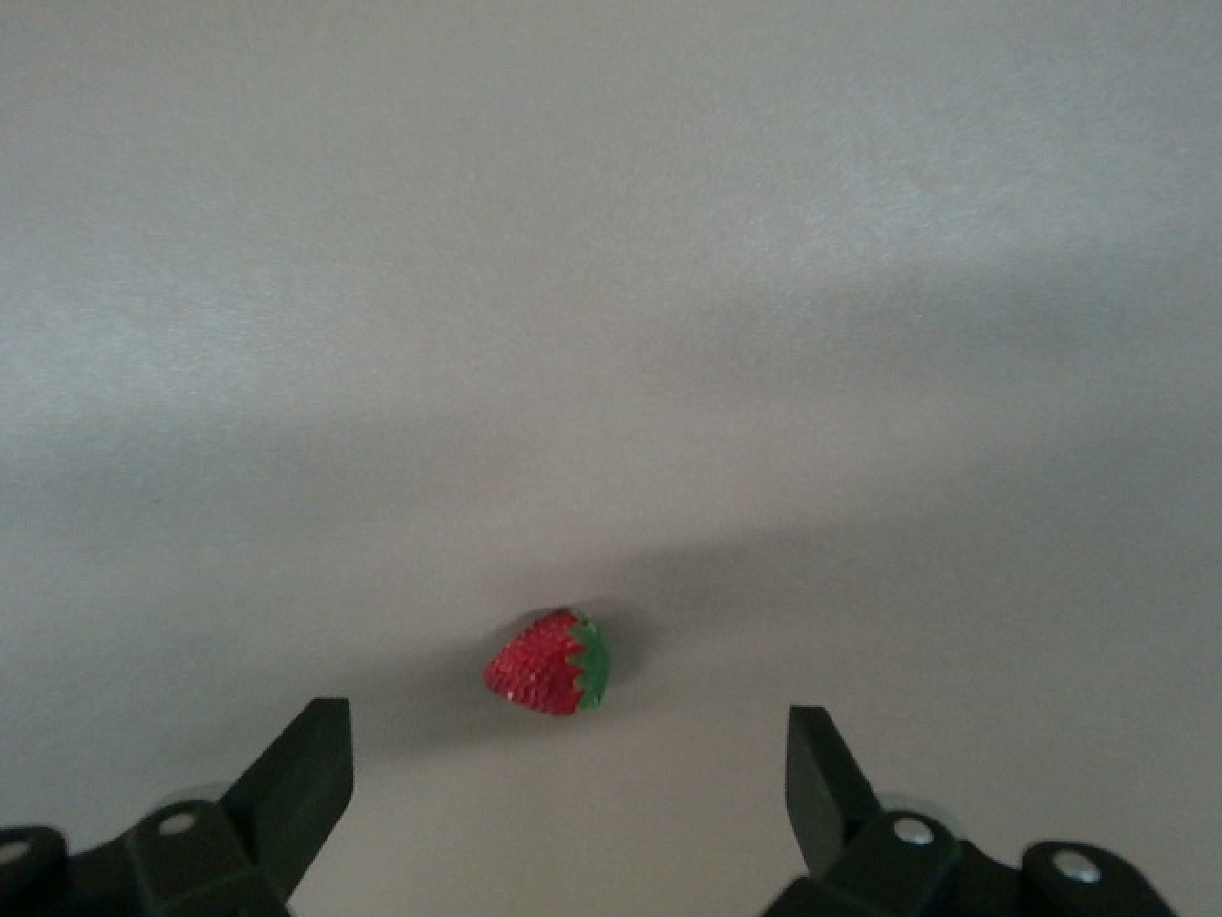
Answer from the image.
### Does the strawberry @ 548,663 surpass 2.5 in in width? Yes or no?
No.

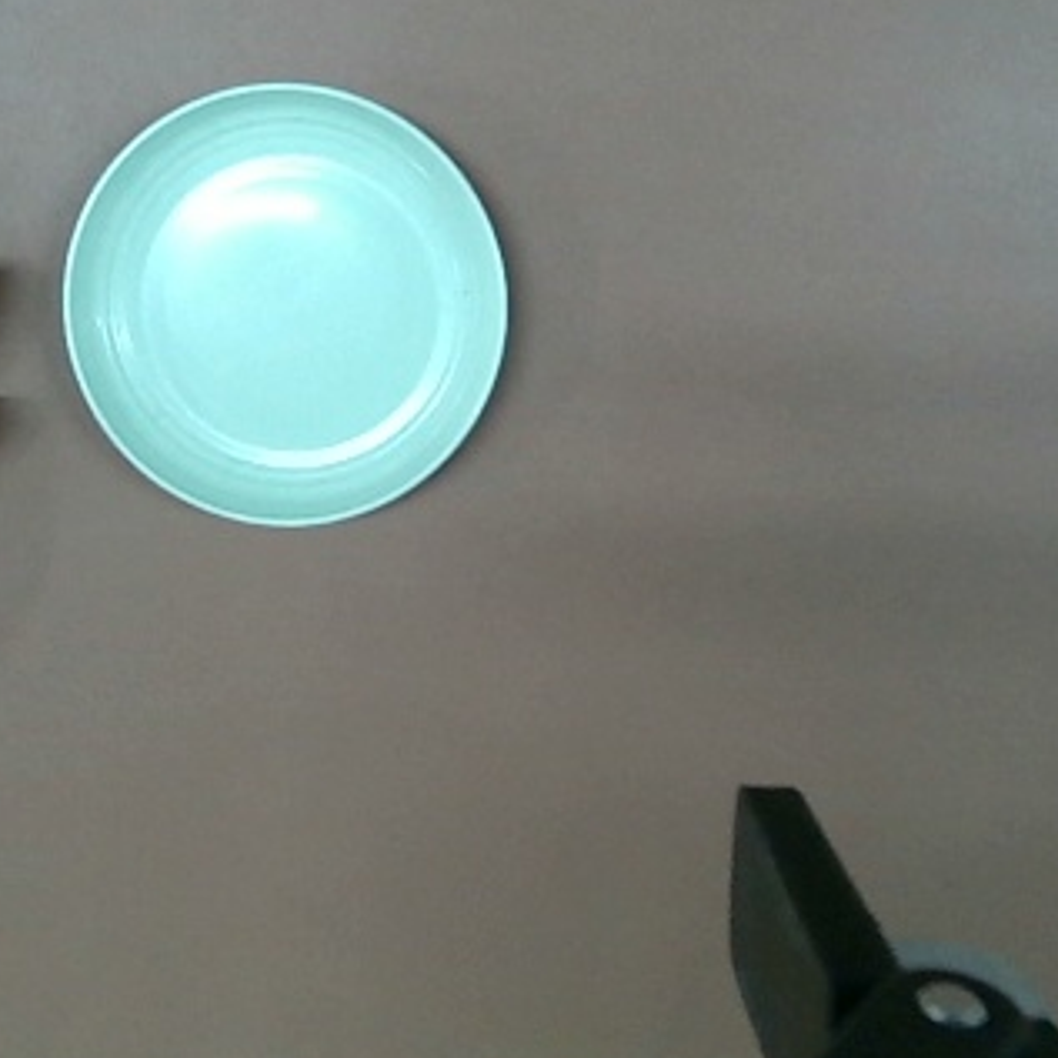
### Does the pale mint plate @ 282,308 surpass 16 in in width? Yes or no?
No.

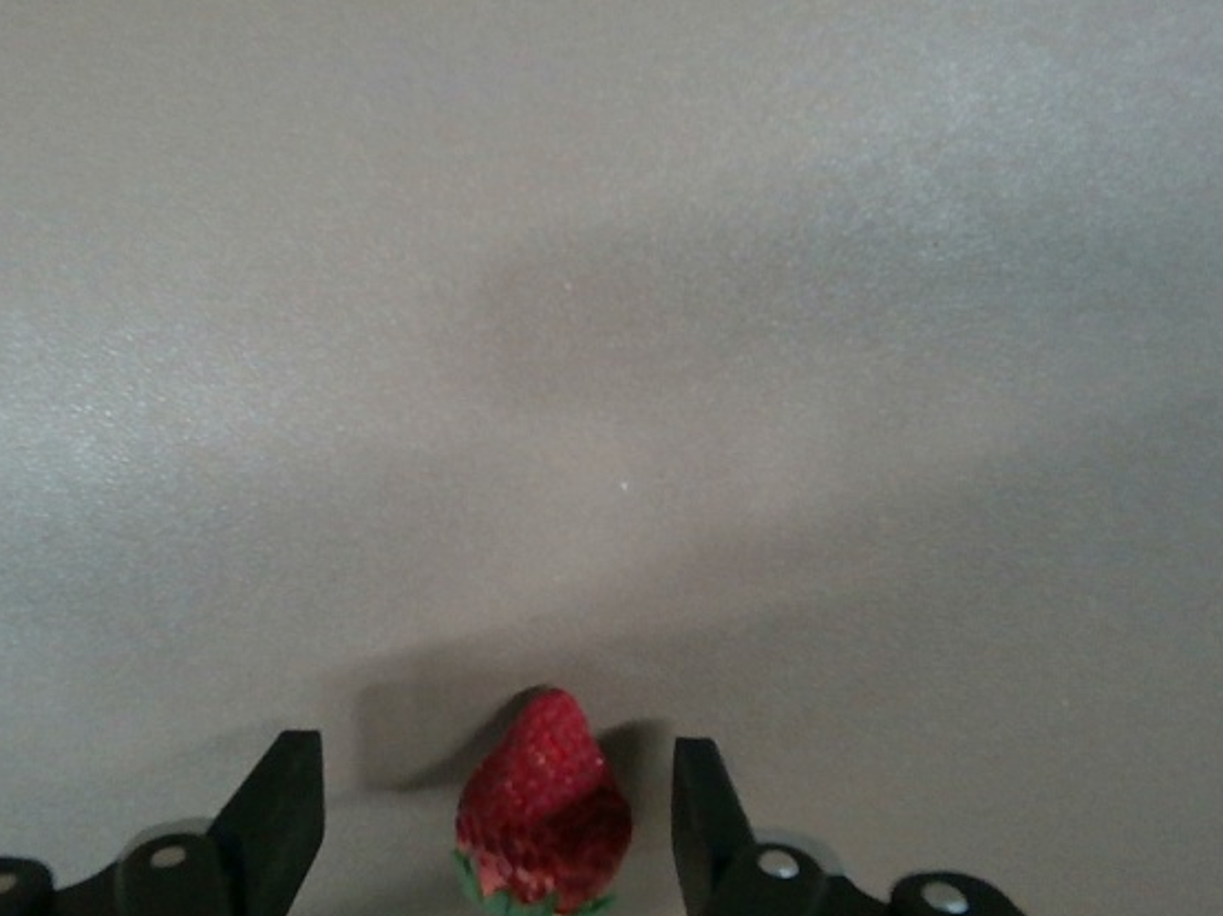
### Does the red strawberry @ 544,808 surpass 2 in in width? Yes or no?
No.

